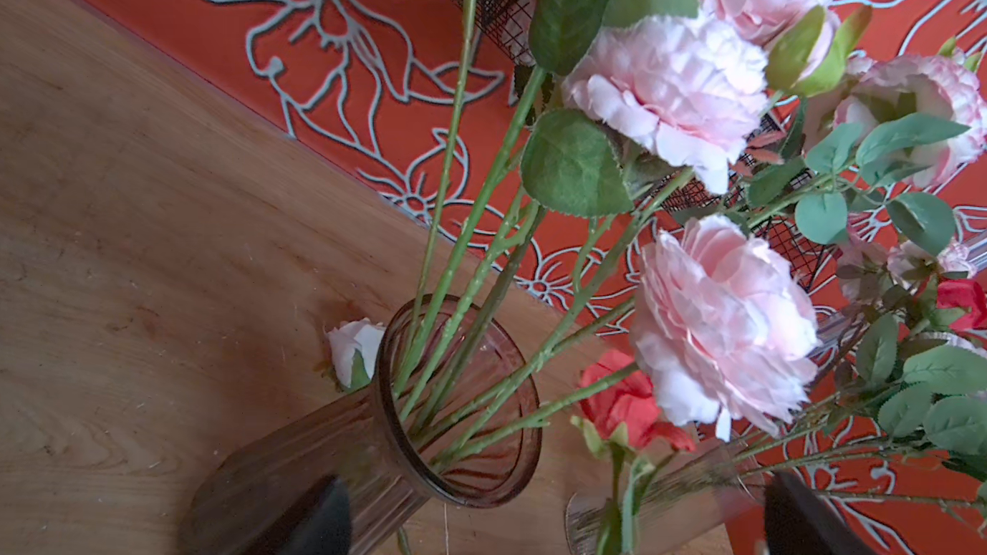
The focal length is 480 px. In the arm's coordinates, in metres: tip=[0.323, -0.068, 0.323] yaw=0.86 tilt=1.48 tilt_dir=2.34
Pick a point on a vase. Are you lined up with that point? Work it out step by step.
Vase: pixel (354, 442)
Where the gripper would land if it went straight down: below the picture
Gap right in the picture ≈ 0.016 m
Gap up in the picture ≈ 0.087 m
Picture right, in the arm's axes = (cos(yaw), sin(yaw)) = (cos(0.86), sin(0.86)) = (0.652, 0.758)
Picture up, in the arm's axes = (-sin(yaw), cos(yaw)) = (-0.758, 0.652)
Move = gap right × picture right + gap up × picture up = 0.016 × (0.652, 0.758) + 0.087 × (-0.758, 0.652) = (-0.056, 0.069) m
Goal = tip + move = (0.323, -0.068) + (-0.056, 0.069) = (0.267, 0.001) m
Length of the move = √((-0.056)² + 0.069²) = 0.089 m
Lined up (within 0.02 m)? 0.089 ≥ 0.02, so no
